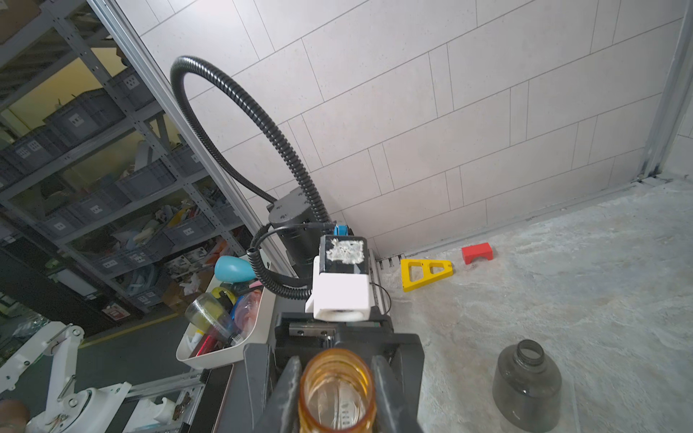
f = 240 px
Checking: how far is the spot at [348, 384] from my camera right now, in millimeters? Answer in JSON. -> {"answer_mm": 86}
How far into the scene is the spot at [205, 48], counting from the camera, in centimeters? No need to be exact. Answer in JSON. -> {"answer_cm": 50}
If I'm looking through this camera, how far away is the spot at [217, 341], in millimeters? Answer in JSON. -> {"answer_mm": 697}
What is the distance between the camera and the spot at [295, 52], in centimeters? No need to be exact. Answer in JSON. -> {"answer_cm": 51}
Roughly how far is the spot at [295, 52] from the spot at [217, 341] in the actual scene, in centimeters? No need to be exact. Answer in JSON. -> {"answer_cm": 72}
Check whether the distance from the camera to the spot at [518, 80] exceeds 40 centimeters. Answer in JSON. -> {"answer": true}
